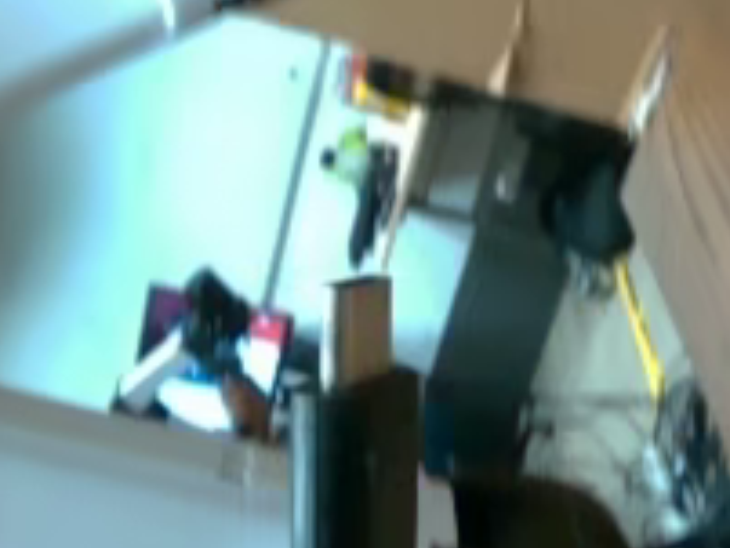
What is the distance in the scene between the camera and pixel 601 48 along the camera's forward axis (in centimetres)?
86.4

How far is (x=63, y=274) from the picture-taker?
3842mm

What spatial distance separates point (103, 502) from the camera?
0.317 metres

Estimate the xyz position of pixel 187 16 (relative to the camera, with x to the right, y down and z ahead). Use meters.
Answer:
(-0.038, -0.055, 0.258)

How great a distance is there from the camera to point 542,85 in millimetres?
882

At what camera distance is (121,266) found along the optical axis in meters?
3.823

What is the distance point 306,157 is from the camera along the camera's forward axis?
3651 mm

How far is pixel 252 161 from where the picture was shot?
366.3 centimetres

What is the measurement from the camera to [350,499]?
0.088 meters

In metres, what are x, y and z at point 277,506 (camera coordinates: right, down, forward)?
(-0.024, 0.065, 0.328)

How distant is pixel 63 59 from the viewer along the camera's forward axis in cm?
26.5
